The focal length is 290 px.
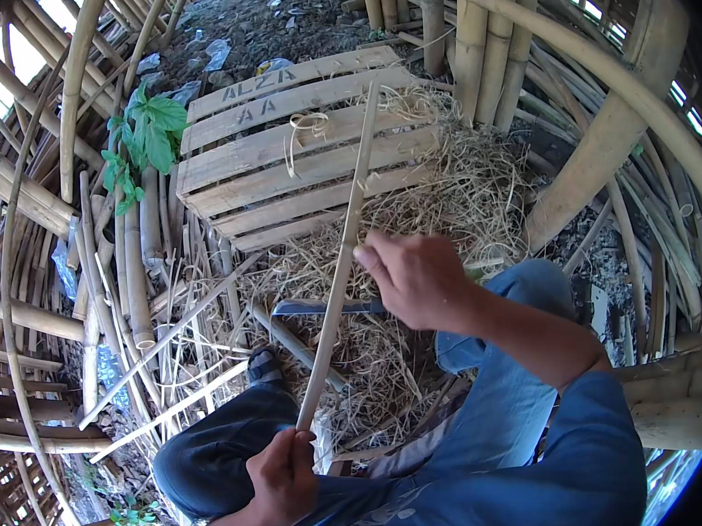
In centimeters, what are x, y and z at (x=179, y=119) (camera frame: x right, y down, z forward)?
(-60.9, -52.2, 79.6)

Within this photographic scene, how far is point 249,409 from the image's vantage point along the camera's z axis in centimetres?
49.2

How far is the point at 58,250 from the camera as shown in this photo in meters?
0.74

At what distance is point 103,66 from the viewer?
1.02 meters

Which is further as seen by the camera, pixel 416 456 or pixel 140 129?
pixel 140 129

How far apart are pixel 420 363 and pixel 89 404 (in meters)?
1.36

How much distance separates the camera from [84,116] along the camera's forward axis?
1.01 metres

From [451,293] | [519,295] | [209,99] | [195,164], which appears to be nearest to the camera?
[451,293]

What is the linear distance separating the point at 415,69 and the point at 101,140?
1.96 m

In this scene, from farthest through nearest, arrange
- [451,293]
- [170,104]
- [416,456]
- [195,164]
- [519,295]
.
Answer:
1. [170,104]
2. [195,164]
3. [416,456]
4. [519,295]
5. [451,293]

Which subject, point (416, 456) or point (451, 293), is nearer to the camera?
point (451, 293)

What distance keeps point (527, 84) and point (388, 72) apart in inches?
38.48

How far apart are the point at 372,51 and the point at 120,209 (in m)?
1.08

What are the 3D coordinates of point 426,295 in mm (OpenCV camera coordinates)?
(70, 29, 253)

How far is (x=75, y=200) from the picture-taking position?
3.094 feet

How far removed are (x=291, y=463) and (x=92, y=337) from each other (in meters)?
1.14

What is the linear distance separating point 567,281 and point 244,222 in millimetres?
712

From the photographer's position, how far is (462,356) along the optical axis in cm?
55.7

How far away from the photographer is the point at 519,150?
871mm

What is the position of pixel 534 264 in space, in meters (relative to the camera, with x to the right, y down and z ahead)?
(0.254, 0.005, 0.333)

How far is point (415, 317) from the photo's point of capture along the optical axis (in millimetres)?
260

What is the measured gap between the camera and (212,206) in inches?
23.28

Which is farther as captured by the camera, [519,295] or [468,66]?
[468,66]
